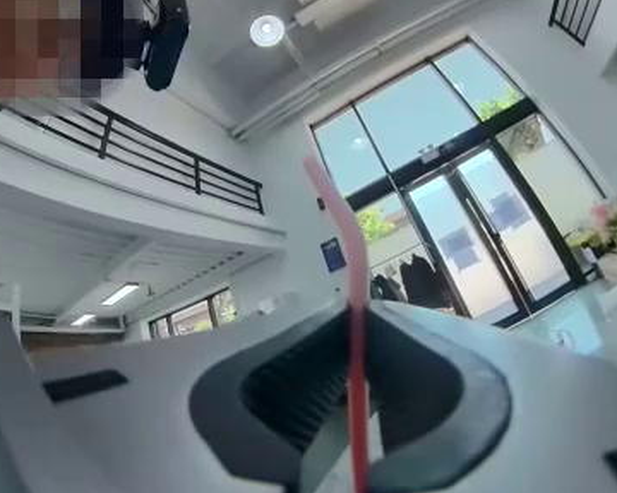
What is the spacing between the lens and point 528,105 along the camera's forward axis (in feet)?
8.36

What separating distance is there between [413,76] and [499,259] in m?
3.36

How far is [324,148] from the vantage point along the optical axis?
14.147ft

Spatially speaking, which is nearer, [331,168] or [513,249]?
[513,249]

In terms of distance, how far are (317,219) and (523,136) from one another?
3403 millimetres

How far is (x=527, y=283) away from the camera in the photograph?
2719 mm

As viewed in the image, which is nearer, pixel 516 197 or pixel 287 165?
pixel 516 197

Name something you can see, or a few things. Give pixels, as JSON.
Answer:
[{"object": "straw", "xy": [353, 382]}]

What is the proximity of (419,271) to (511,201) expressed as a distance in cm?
162.8

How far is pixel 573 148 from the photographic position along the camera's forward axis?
7.308 feet

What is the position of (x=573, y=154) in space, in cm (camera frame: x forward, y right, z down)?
(230.7, 368.5, -104.2)

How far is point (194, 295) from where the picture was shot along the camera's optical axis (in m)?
5.17

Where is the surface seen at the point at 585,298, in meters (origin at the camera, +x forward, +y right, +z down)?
(2.030, 3.039, 0.860)

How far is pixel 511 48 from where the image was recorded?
96.12 inches

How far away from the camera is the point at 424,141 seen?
11.335ft

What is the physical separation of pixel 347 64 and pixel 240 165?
8.394ft

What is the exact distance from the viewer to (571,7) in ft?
4.75
